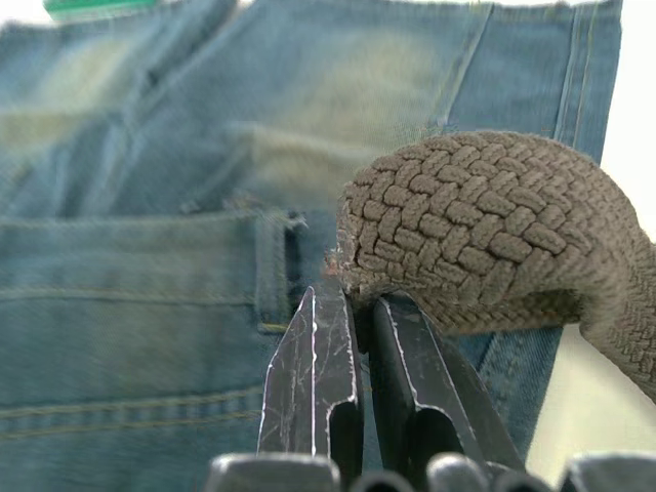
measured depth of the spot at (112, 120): 28.5 centimetres
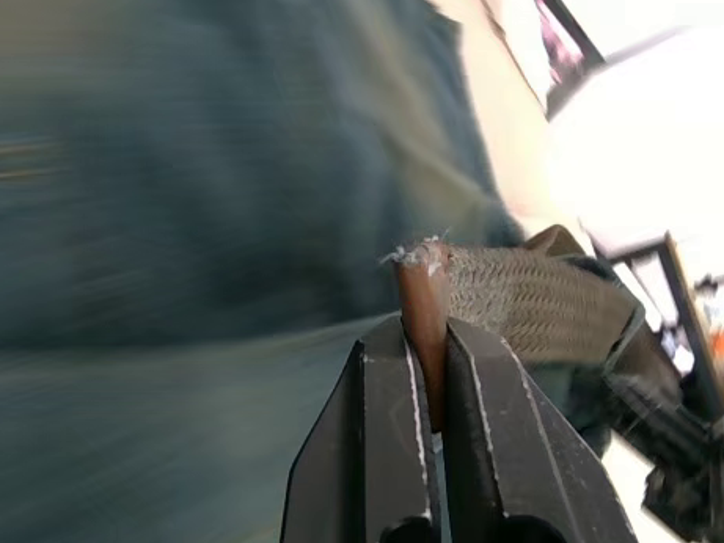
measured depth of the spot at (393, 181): 27.3 centimetres
